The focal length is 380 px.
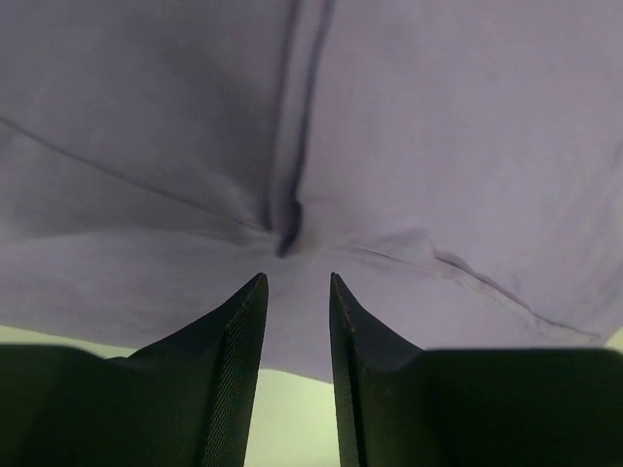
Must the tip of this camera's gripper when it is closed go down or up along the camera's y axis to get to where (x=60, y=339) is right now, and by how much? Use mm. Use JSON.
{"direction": "down", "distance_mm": 23}

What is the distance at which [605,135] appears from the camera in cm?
23.2

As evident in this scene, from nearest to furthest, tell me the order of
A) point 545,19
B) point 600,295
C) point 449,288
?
1. point 545,19
2. point 449,288
3. point 600,295

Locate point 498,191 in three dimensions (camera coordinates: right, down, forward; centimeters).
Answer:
(10.6, -2.6, 21.6)

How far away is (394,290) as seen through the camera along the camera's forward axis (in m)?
0.23

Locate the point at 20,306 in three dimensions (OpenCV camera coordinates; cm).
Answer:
(-10.0, 2.4, 13.0)

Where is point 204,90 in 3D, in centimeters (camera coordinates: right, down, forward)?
(-3.3, -4.5, 11.7)

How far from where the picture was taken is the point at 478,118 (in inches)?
7.01

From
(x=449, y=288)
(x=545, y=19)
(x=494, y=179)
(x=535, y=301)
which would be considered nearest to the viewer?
(x=545, y=19)

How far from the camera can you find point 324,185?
15.7cm

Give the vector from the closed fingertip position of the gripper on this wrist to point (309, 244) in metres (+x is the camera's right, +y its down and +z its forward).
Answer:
(0.005, -0.013, 0.023)

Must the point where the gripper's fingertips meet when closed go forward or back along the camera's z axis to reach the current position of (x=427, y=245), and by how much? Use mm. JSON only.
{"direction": "forward", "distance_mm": 67}

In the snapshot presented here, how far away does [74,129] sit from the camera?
4.18 inches

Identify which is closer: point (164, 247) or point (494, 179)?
point (164, 247)

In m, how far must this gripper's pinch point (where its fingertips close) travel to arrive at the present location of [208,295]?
0.04

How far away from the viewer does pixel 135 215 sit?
0.424ft

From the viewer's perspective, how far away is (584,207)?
0.27 meters

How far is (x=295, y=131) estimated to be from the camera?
0.14 m

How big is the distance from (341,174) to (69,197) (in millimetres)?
97

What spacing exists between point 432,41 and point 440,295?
0.16 meters

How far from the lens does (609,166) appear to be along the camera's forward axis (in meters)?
0.26

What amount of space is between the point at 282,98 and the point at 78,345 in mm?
125

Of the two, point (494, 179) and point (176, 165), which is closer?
point (176, 165)

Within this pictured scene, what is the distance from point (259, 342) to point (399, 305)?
0.13 m

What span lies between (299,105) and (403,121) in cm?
4.8

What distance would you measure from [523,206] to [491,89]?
0.310 feet
